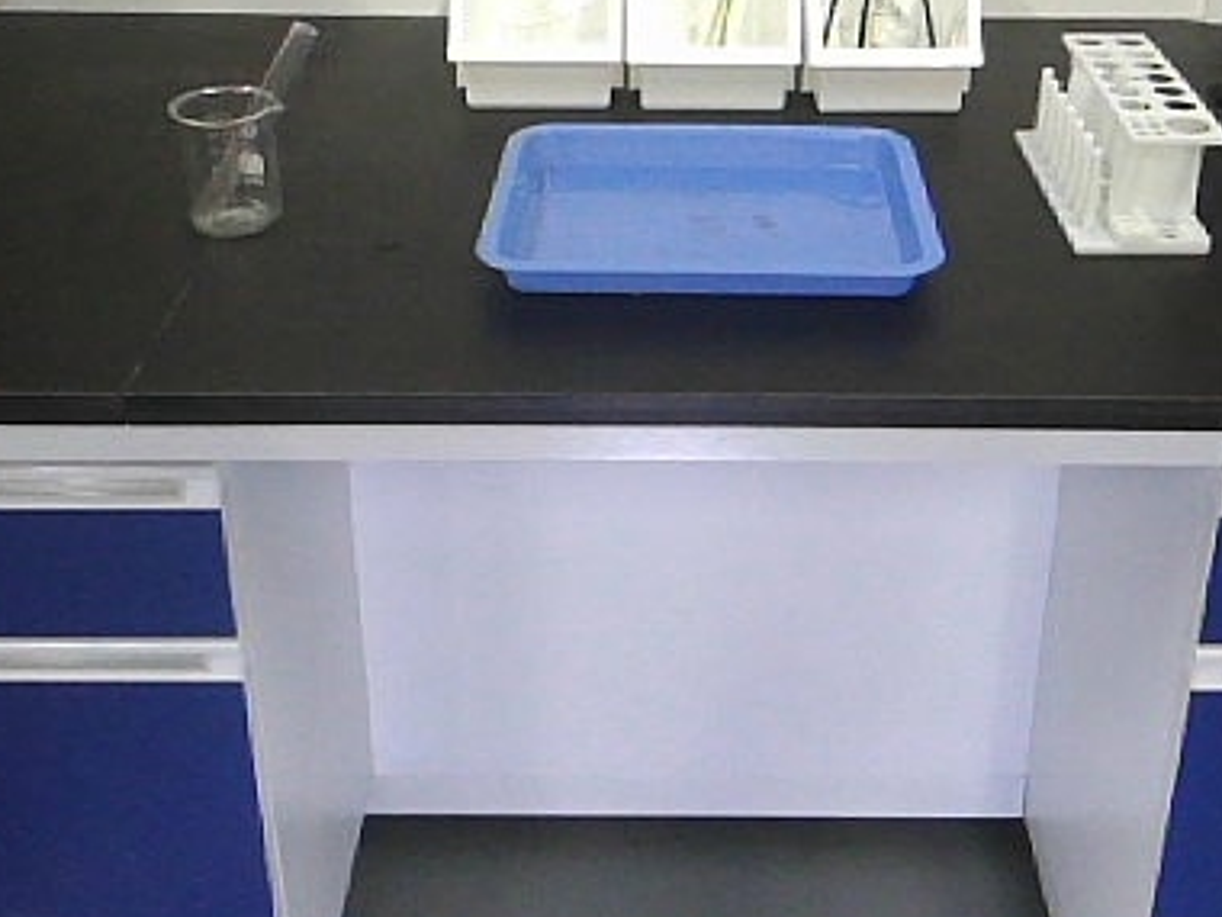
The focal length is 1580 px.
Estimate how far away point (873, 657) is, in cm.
155.0
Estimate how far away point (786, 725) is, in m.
1.598
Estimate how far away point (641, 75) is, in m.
1.424
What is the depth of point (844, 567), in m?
1.504
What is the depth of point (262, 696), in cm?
115.8
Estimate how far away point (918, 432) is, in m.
1.024
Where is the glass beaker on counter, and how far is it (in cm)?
(233, 130), 120.1 cm
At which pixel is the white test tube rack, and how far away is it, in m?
(1114, 149), 1.172 m
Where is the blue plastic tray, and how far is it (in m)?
(574, 210), 1.239 m
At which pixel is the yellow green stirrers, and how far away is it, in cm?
(721, 20), 156.4 cm
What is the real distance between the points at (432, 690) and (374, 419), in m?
0.653
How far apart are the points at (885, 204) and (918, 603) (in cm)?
47.9
